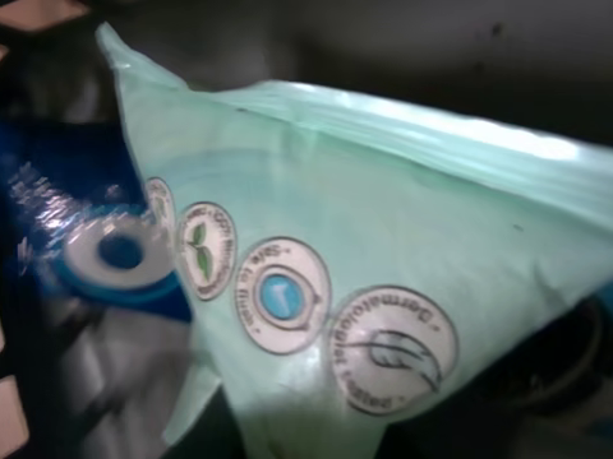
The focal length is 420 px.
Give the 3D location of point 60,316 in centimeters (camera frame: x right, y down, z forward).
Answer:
(-8.6, 3.1, 14.1)

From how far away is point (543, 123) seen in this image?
90mm

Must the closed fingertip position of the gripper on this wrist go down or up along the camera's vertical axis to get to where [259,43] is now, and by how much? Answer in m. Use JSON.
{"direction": "up", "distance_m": 0.081}

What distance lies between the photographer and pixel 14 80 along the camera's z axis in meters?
0.114

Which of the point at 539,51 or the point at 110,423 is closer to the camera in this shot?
the point at 539,51

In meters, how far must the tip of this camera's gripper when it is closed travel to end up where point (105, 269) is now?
0.052

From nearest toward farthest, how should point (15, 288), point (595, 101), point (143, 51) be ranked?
point (595, 101), point (143, 51), point (15, 288)

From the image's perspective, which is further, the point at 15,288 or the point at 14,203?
the point at 15,288

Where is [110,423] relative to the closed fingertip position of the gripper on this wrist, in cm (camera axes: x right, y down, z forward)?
(-6.9, 3.9, 5.7)

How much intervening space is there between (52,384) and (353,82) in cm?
14.2

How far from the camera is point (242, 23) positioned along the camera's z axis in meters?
0.102

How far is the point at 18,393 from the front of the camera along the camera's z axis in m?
0.135

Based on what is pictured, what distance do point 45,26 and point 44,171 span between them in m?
0.036

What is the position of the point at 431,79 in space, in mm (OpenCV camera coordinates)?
(28, -34, 95)

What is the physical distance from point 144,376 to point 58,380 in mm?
32

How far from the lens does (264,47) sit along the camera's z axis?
0.341 feet

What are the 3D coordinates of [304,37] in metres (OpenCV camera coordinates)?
(-0.001, -0.047, 0.101)

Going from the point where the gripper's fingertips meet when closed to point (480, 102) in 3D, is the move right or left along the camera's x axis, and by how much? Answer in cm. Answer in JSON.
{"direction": "right", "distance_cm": 4.3}

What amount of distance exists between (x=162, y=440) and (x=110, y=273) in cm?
7.9

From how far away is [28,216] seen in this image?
106 mm

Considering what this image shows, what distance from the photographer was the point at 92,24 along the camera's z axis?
0.340 feet

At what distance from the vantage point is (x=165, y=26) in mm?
104

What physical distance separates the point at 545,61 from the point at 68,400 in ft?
0.582

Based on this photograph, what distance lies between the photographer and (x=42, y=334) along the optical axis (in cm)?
13.9

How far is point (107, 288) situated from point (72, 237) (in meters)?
0.016

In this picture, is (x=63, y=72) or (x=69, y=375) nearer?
(x=63, y=72)

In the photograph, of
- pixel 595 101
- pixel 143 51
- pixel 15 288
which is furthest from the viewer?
pixel 15 288
